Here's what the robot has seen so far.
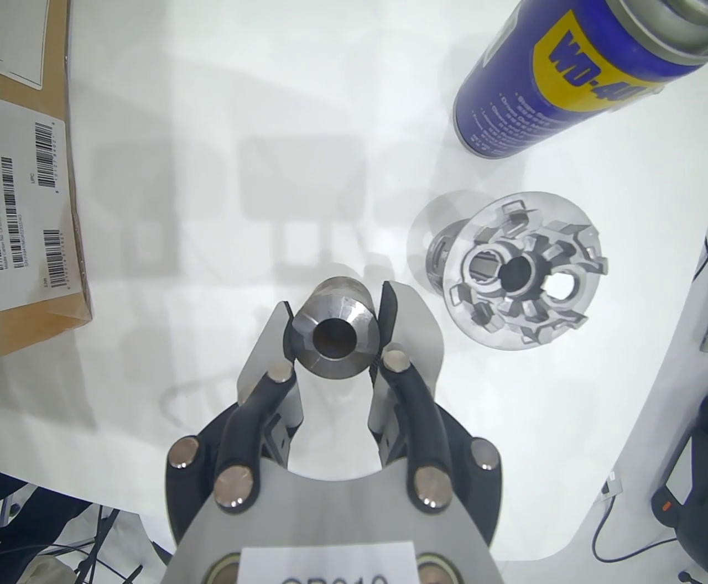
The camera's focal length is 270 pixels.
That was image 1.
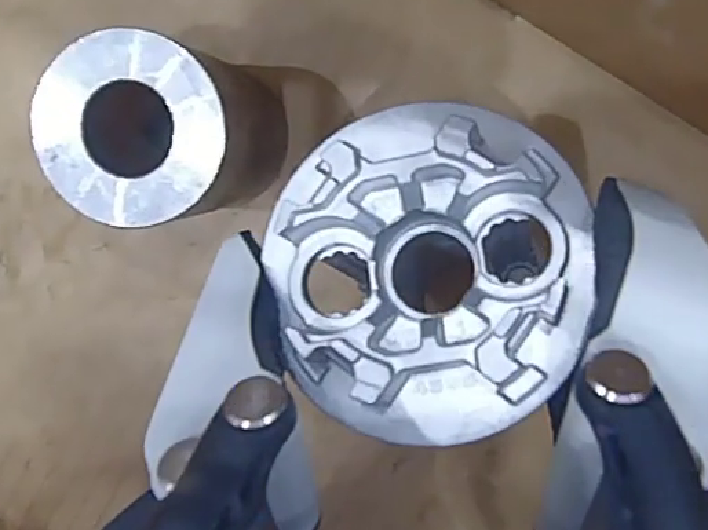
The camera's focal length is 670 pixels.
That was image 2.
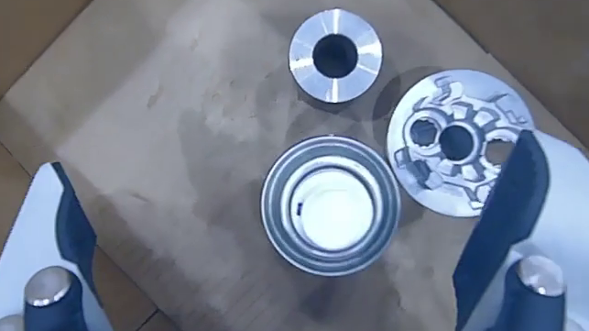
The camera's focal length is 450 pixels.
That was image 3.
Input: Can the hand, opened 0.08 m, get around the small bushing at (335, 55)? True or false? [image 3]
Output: true
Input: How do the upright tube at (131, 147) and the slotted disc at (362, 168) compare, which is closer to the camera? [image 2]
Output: the slotted disc
